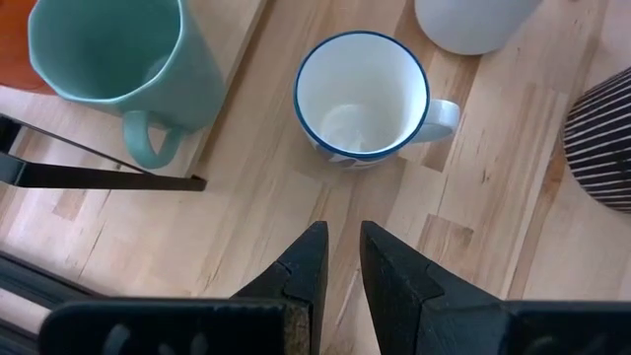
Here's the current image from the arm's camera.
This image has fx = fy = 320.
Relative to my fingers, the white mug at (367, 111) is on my right.
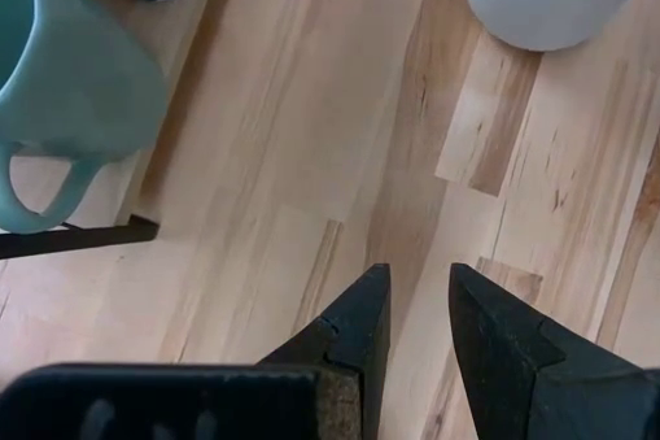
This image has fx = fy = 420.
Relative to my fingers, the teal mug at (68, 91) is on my left.
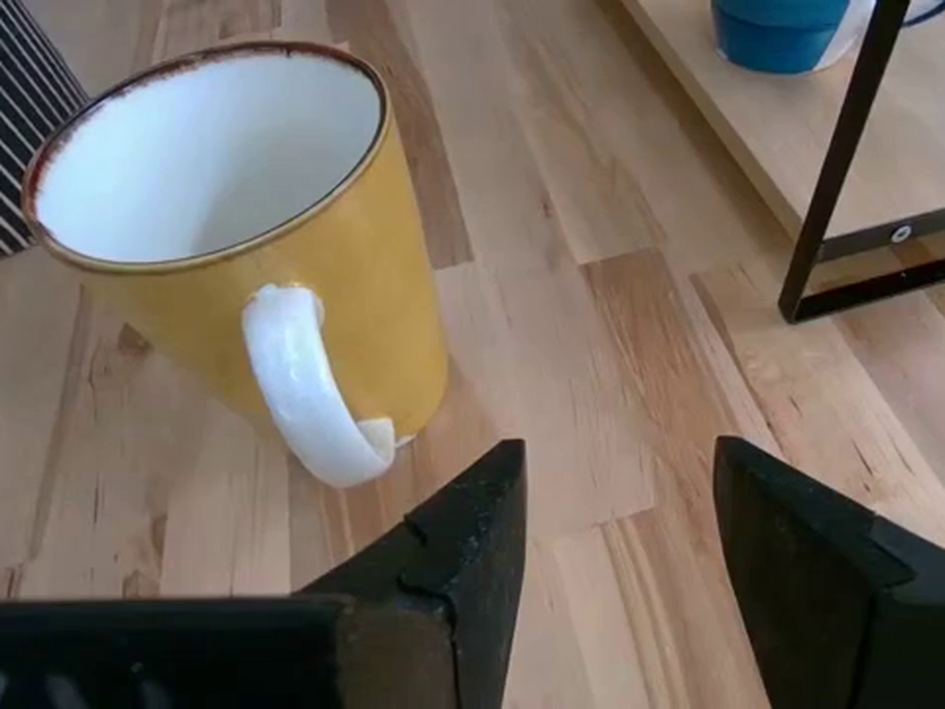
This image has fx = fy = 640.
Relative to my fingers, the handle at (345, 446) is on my left.
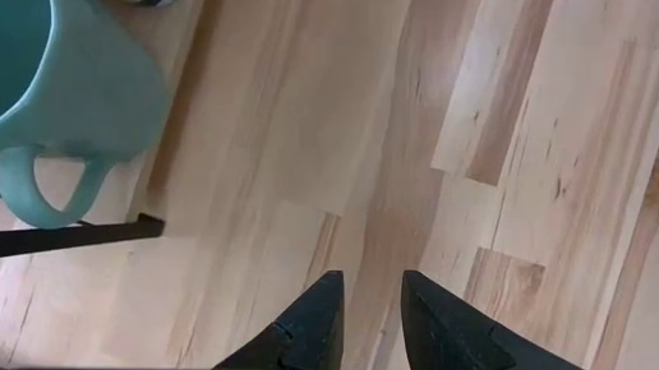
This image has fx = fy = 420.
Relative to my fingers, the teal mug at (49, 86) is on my left.
